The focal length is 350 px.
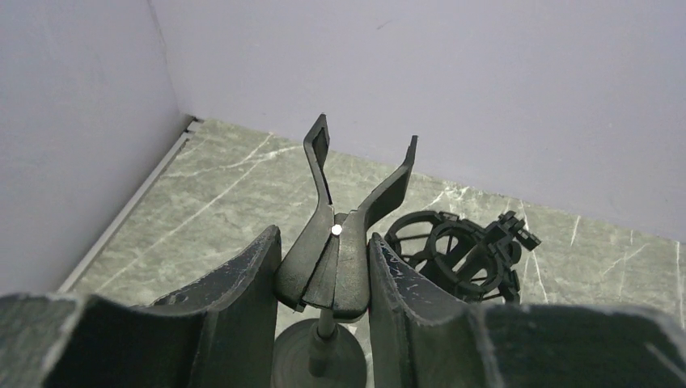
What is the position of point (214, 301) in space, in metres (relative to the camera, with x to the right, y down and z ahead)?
(-0.028, 0.023, 0.076)

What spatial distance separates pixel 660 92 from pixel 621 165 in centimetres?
11.0

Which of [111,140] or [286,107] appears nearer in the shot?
[111,140]

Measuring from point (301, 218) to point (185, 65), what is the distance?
298mm

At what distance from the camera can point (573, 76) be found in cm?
39.8

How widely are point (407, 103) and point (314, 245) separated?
0.399 m

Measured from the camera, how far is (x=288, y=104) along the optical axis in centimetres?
53.8

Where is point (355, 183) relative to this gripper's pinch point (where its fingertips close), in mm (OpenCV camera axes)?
(27, -38, 390)

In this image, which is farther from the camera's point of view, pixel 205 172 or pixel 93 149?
pixel 205 172

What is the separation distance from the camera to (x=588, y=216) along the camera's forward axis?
54.6 centimetres

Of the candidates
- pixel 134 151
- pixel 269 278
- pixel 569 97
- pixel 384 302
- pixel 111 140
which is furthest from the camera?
pixel 134 151

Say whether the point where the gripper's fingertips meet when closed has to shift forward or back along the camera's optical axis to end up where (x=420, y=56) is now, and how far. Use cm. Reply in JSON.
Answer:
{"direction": "forward", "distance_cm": 27.9}

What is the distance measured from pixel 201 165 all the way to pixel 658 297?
0.674 meters

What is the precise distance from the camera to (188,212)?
480 millimetres

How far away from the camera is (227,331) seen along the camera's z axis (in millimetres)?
68

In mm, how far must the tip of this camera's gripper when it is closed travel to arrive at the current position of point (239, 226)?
351

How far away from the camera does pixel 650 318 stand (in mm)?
33

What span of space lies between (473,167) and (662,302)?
30.5 cm

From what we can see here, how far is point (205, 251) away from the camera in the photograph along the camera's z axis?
17.59 inches

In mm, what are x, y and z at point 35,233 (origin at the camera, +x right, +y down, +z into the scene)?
(-346, 42, 390)

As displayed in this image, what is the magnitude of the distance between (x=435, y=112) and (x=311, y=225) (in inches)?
15.78

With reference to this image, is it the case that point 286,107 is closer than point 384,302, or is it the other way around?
point 384,302

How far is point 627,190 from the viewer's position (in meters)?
0.493

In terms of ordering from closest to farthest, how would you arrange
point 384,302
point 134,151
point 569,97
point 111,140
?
point 384,302 → point 569,97 → point 111,140 → point 134,151

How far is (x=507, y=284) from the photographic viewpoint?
0.231 meters

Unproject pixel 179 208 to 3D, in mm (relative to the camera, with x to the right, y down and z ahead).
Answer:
(-225, 16, 482)

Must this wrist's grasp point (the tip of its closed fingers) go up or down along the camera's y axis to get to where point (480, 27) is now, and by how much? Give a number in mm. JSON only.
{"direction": "up", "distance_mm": 205}
